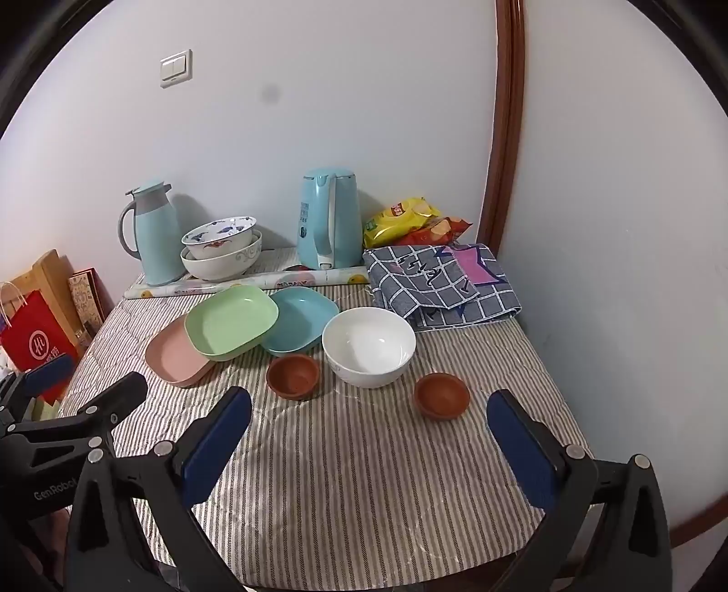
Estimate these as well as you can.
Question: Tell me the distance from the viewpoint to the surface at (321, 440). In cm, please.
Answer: Around 30.7 centimeters

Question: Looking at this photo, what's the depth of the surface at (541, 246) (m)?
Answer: Around 0.540 meters

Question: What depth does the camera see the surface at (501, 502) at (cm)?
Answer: Around 24.1 centimeters

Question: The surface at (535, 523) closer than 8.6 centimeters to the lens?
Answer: No

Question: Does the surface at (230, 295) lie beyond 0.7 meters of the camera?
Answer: No

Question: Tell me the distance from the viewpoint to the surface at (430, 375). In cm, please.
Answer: Around 35.7 centimeters

